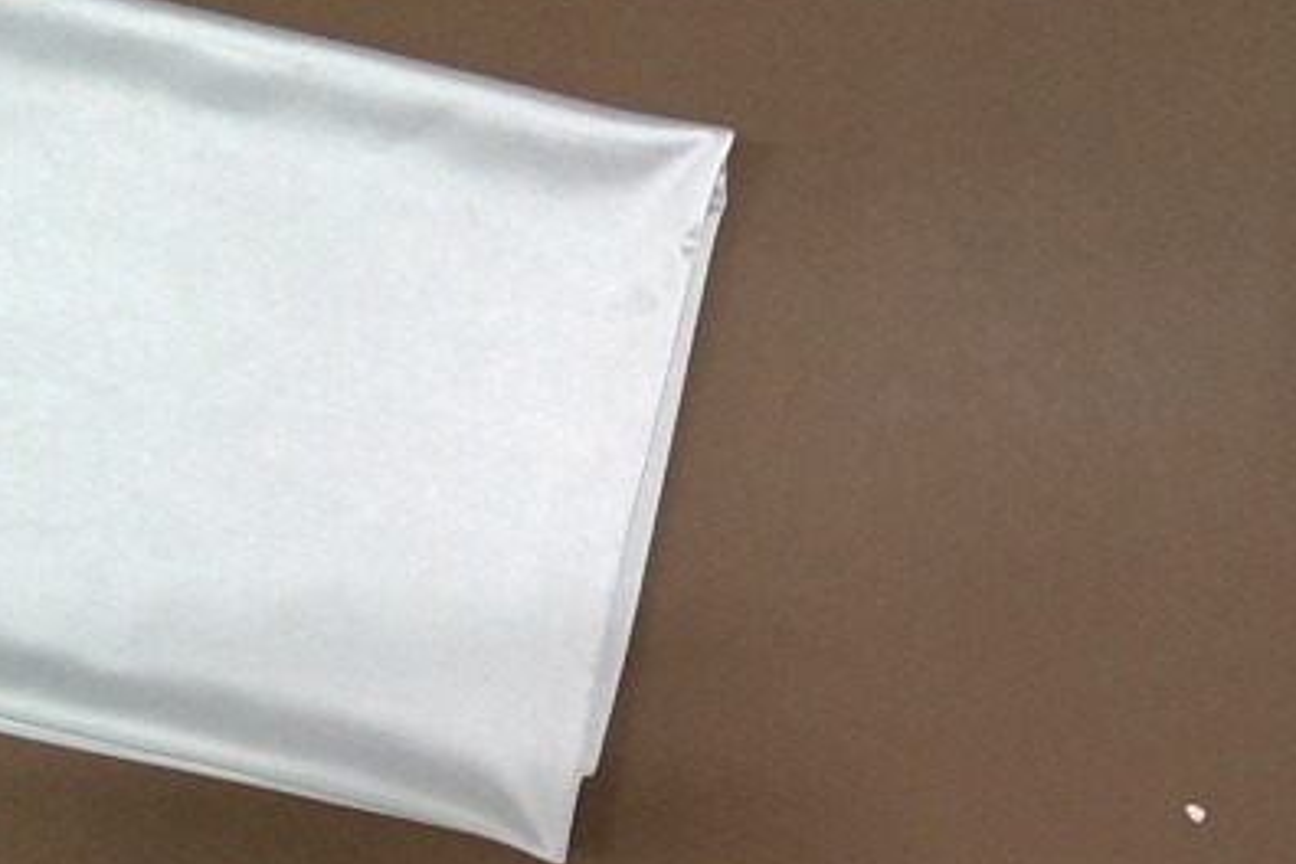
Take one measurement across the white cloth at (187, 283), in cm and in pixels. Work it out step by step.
True size ≈ 34.8 cm
Endpoints: (82, 745), (247, 24)
Size in the image = √((247 - 82)² + (745 - 24)²) = 740 px
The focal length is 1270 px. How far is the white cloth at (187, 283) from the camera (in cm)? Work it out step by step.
Depth = focal length · true size / size in the image = 1270 · 34.8 / 740 = 59.7 cm
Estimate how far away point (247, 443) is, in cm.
59.3
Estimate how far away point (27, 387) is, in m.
0.591
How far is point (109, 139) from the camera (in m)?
0.582
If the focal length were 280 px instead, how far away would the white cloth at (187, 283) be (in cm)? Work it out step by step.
Depth = focal length · true size / size in the image = 280 · 34.8 / 740 = 13.2 cm
